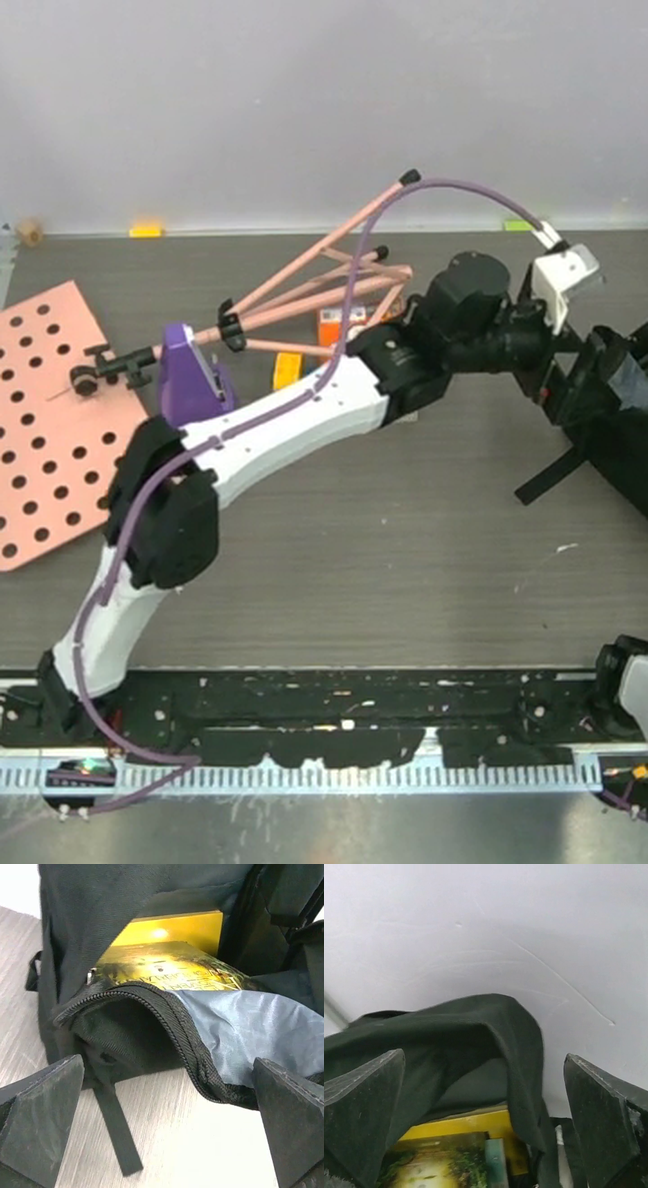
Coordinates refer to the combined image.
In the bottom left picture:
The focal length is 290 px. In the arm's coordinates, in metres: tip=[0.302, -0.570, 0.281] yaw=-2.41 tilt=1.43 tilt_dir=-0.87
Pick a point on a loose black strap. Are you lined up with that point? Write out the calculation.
Loose black strap: at (112, 1124)
Going straight down, the gripper lands at: (165, 1062)
Offset right in the image ≈ -0.018 m
Offset up in the image ≈ 0.025 m, ignoring height (the point only appears below the landing spot because of the viewpoint)
Image right, in the arm's axes = (cos(yaw), sin(yaw)) = (cos(-2.41), sin(-2.41)) = (-0.744, -0.668)
Image up, in the arm's axes = (-sin(yaw), cos(yaw)) = (0.668, -0.744)
Move = offset right · image right + offset up · image up = -0.018 · (-0.744, -0.668) + 0.025 · (0.668, -0.744) = (0.030, -0.007) m
New position = tip + move = (0.302, -0.570) + (0.030, -0.007) = (0.332, -0.577) m
Length of the move = √(0.030² + (-0.007)²) = 0.031 m
Lined up (within 0.02 m)? 0.031 ≥ 0.02, so no
